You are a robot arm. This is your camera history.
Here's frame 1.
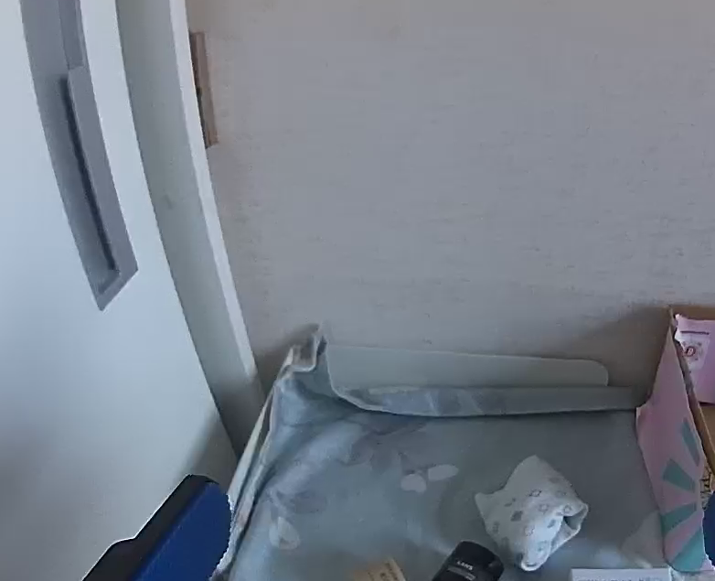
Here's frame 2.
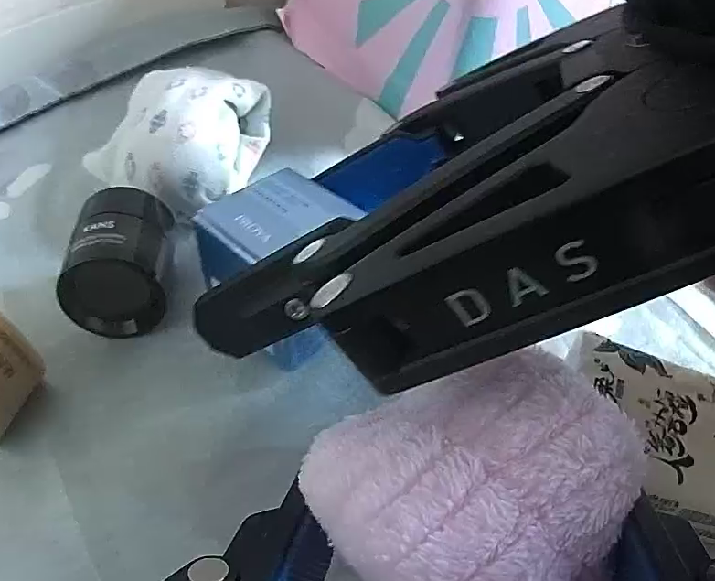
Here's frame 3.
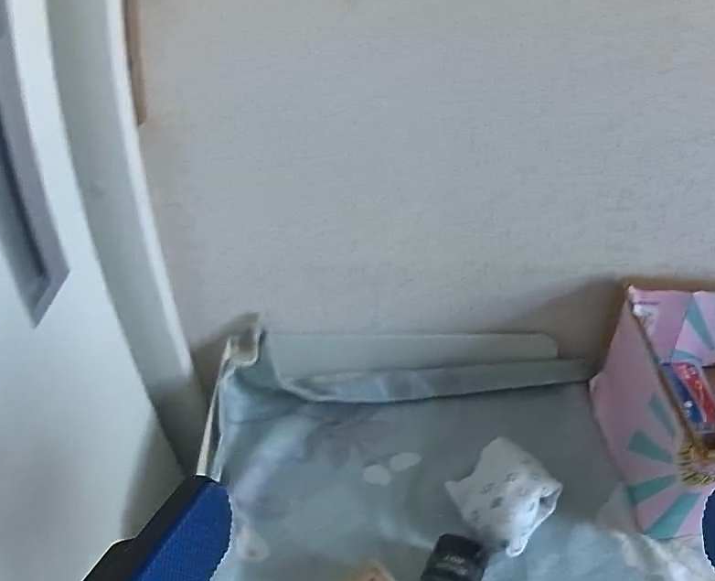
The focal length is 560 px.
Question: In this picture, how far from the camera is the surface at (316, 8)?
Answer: ~30 cm

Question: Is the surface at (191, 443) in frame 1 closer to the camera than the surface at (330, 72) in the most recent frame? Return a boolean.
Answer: false

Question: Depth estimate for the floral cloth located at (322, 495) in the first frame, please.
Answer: ~43 cm

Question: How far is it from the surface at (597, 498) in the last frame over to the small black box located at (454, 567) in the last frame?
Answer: ~13 cm

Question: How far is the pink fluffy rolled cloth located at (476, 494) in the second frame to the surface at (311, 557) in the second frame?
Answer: ~3 cm

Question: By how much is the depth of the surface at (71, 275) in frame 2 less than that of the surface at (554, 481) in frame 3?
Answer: 20 cm

